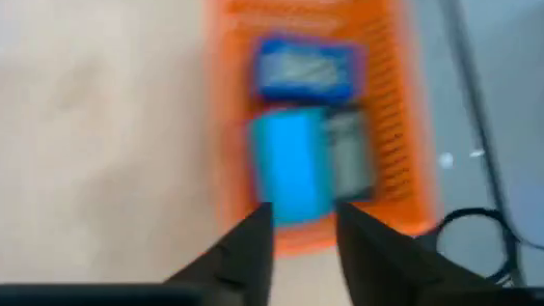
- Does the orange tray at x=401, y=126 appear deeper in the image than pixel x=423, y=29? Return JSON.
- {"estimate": false}
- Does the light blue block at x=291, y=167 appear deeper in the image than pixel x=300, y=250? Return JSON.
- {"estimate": true}
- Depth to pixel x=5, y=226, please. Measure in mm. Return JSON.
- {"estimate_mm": 170}
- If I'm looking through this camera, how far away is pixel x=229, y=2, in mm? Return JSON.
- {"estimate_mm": 196}
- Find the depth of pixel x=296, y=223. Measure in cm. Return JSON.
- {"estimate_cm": 18.2}
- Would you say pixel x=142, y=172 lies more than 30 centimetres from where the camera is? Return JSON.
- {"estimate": false}
